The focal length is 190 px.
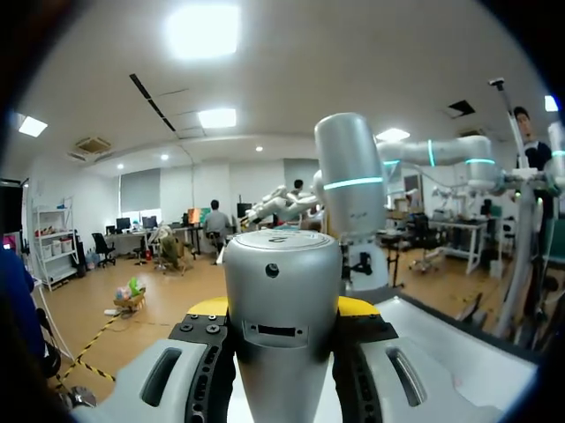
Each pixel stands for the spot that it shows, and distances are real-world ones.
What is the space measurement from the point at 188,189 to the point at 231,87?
10.315 feet

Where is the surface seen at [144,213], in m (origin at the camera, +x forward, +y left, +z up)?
(4.006, 3.883, 0.125)

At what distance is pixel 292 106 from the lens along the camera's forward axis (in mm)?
2533

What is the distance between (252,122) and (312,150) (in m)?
1.971

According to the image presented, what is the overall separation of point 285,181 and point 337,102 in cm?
271.1

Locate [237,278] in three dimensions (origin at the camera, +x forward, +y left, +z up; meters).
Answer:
(0.069, 0.020, -0.024)

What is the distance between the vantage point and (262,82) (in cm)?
184.3

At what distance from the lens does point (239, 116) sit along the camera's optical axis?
2.714 metres

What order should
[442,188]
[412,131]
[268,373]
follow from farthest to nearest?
[412,131] > [442,188] > [268,373]

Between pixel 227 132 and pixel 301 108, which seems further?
pixel 227 132

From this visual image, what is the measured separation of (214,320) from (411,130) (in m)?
4.466

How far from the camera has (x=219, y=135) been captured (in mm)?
3317

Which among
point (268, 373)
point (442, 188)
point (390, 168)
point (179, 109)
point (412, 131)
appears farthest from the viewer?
point (412, 131)

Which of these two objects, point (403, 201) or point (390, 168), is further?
point (403, 201)

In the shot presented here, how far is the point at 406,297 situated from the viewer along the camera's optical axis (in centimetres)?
51.3

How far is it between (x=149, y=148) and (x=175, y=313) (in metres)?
3.272

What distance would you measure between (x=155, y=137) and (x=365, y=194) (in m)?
3.908

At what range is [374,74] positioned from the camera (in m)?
1.564

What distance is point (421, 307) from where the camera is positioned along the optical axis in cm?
42.3

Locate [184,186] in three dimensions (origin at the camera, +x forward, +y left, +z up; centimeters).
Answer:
(423.2, 261.3, 81.7)

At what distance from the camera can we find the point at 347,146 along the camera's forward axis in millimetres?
245

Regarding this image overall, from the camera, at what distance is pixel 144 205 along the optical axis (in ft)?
13.103

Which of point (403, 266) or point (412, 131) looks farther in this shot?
point (412, 131)
